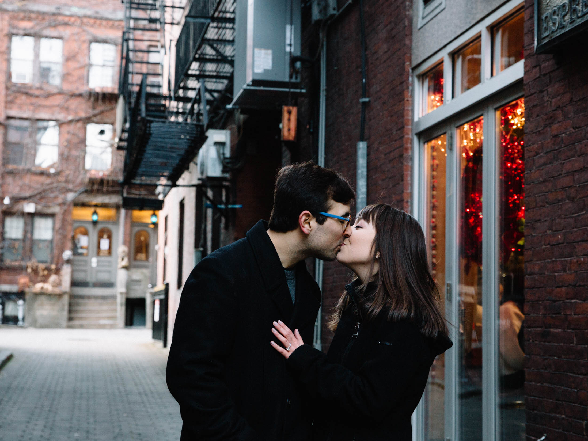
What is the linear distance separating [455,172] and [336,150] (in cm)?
278

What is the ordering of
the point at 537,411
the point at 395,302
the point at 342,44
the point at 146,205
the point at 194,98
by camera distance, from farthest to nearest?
the point at 146,205 → the point at 194,98 → the point at 342,44 → the point at 537,411 → the point at 395,302

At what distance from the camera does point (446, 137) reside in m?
6.92

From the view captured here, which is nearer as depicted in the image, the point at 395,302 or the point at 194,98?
the point at 395,302

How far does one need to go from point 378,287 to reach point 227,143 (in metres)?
11.0

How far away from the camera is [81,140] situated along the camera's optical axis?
34.7 meters

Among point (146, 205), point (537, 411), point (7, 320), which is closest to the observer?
point (537, 411)

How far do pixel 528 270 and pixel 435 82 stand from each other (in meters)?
2.78

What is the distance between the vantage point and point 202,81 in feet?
43.7

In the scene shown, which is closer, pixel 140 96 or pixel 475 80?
pixel 475 80

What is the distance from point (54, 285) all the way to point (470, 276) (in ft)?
90.4

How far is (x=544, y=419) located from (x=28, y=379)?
1078 centimetres

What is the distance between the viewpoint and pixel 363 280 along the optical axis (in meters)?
3.23

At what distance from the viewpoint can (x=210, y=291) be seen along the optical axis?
2632 mm

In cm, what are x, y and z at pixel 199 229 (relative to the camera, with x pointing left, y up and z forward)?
(225, -21, 1784)

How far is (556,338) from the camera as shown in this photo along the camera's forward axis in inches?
185

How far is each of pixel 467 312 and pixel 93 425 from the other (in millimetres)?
5280

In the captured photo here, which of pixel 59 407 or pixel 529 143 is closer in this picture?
pixel 529 143

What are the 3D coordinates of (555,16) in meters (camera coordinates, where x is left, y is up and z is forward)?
(-1.62, 1.26, 4.59)

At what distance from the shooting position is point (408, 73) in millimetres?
7476

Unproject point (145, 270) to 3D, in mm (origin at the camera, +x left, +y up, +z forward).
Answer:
(6914, -2328, 34825)

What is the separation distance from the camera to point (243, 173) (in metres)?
14.0

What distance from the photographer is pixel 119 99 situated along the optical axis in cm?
2168
